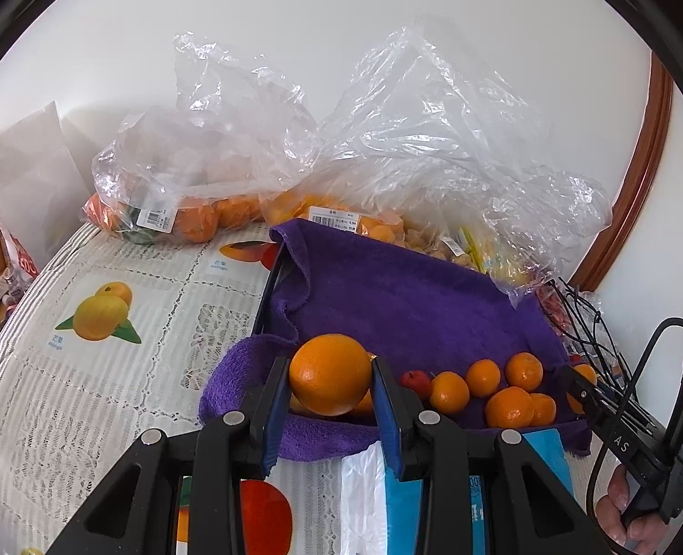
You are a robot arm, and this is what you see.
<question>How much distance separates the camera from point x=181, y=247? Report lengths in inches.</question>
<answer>9.9 inches</answer>
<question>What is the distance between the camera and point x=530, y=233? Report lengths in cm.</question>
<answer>23.5 centimeters</answer>
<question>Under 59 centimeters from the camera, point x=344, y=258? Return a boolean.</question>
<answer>True</answer>
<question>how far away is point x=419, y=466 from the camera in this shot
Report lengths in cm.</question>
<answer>5.9 centimeters</answer>
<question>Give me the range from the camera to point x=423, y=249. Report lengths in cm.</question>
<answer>32.2 centimeters</answer>
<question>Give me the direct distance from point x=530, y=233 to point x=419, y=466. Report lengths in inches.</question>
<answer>10.4 inches</answer>
